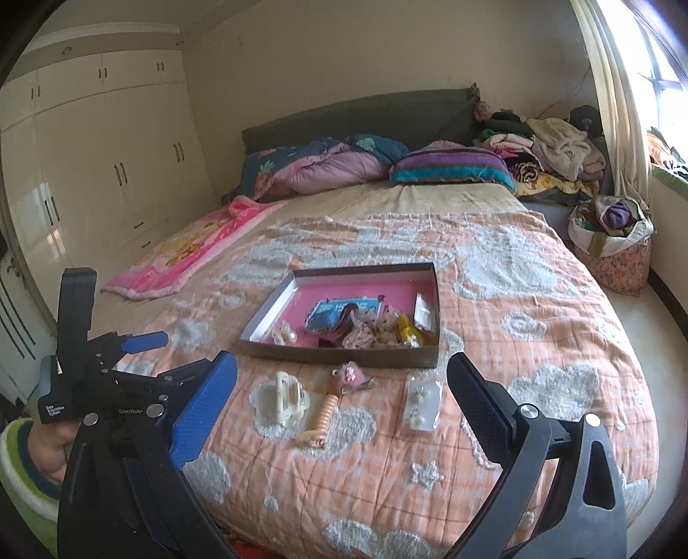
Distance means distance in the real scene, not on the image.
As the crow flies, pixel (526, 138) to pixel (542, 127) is 0.8 feet.
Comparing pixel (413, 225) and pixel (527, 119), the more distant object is pixel (527, 119).
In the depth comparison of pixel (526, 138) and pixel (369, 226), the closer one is pixel (369, 226).
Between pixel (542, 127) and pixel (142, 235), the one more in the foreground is pixel (542, 127).
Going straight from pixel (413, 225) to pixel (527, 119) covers 5.4 feet.
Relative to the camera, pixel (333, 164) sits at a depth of 4.6 feet.
